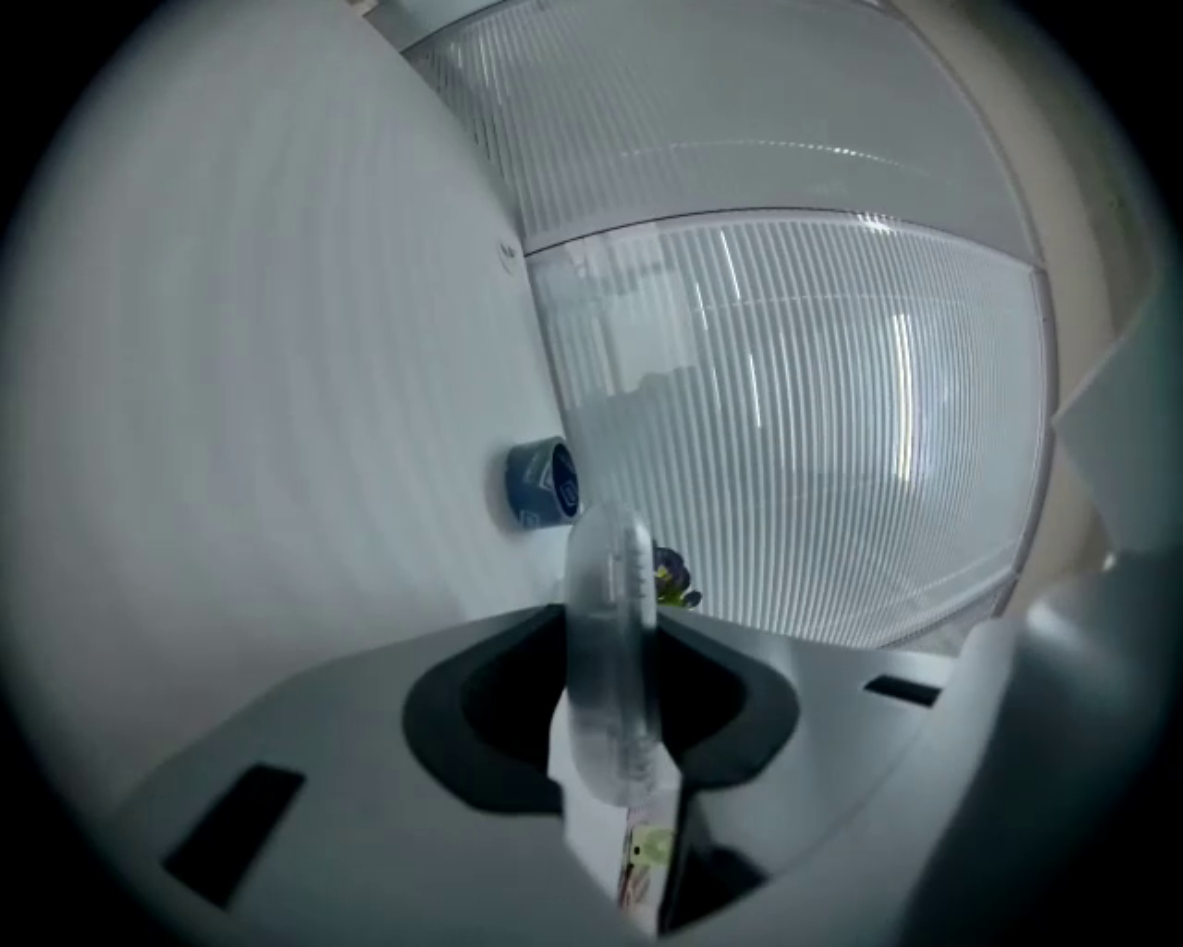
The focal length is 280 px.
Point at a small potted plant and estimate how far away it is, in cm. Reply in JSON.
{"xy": [673, 585], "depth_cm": 29.7}
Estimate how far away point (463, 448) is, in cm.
21.6
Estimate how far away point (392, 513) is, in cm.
14.1
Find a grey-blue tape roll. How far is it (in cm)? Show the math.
Location: (540, 485)
Edge pixels: (534, 443), (548, 527)
Span in the image = sqrt((548 - 534)**2 + (527 - 443)**2) = 85 px
Physical span ~ 8.5 cm
Depth = focal length * physical span / span in the image = 280 * 8.5 / 85 = 28.0 cm
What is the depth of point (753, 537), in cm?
47.6
